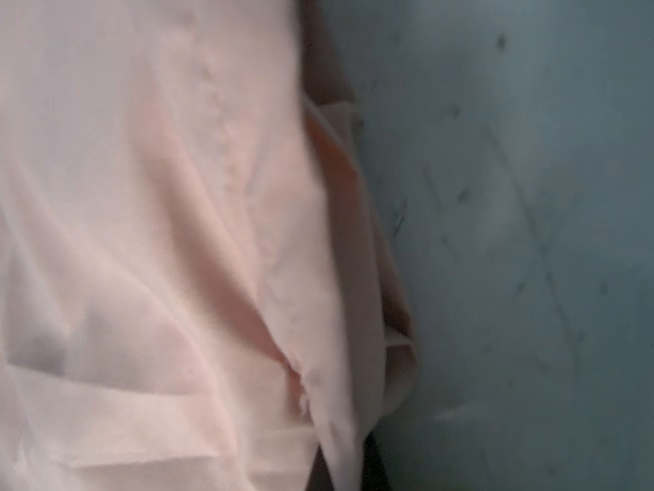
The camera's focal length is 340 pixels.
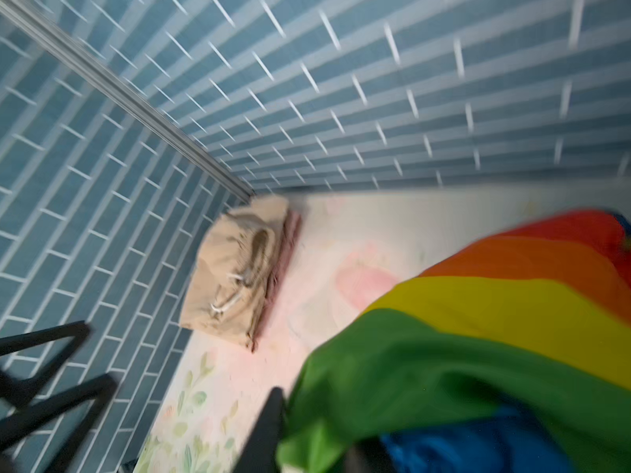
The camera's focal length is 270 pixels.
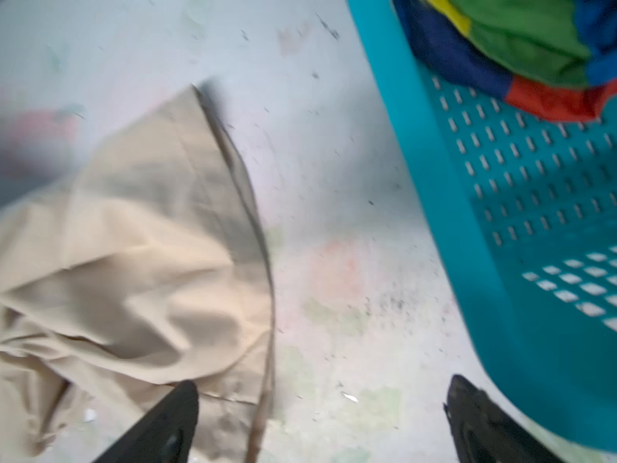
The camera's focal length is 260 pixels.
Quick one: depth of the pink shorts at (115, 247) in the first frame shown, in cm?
The z-distance from the camera to the pink shorts at (115, 247) in the first frame shown is 9.3 cm.
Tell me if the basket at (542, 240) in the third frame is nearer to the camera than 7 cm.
no
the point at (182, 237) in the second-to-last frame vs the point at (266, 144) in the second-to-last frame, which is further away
In terms of distance to the camera, between the point at (182, 237) in the second-to-last frame and the point at (266, 144) in the second-to-last frame the larger belongs to the point at (182, 237) in the second-to-last frame.
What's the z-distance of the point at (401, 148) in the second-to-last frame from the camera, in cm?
In camera coordinates, the point at (401, 148) in the second-to-last frame has a depth of 44.9 cm.
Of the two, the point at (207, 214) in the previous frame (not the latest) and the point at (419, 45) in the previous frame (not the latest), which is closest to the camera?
Of the point at (207, 214) in the previous frame (not the latest) and the point at (419, 45) in the previous frame (not the latest), the shallower in depth is the point at (419, 45) in the previous frame (not the latest).
